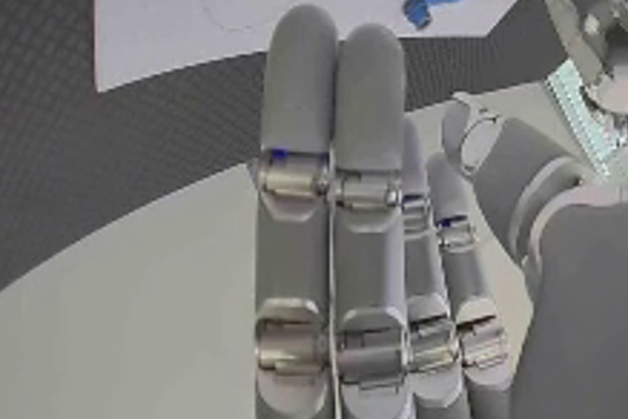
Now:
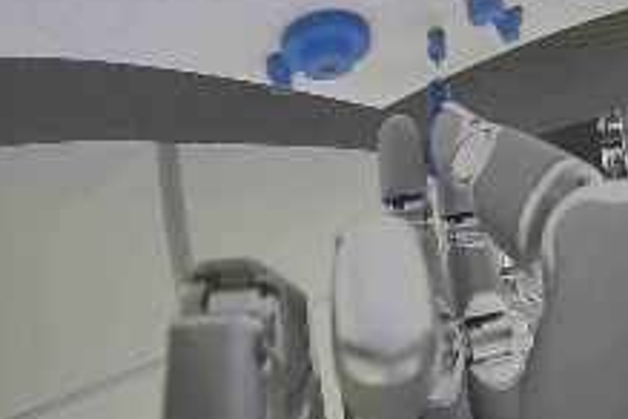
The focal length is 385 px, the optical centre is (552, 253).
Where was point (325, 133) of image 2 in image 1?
[438, 89]
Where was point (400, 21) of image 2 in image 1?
out of view
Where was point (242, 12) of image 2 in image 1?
out of view
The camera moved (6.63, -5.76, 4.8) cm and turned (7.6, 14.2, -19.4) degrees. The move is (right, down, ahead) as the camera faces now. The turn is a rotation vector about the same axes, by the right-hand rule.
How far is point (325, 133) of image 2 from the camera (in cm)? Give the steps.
In image 1: (438, 89)
Lens distortion: too large to triangulate
Depth by eye ≈ 41.9 cm
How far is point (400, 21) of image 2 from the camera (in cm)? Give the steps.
In image 1: out of view, so can't triangulate
Depth by eye ≈ 23.8 cm
